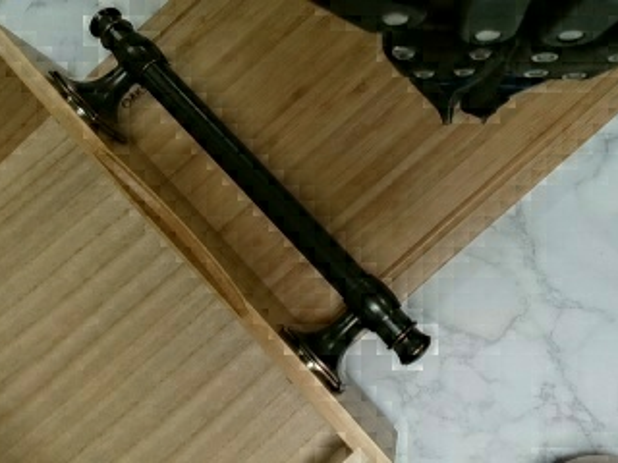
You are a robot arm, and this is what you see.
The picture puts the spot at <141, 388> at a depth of 44.4 cm.
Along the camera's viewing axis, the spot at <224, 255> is 40.4 cm out.
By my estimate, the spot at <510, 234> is 42.5 cm from the camera.
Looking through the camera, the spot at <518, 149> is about 42.1 cm away.
